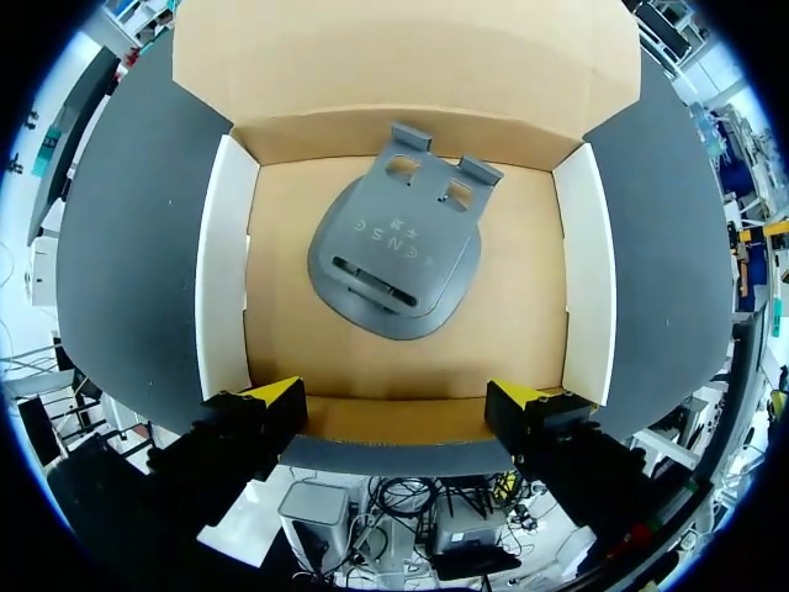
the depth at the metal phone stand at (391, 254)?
It's 11.0 cm away.

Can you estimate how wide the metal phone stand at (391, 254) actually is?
7.9 cm, roughly.

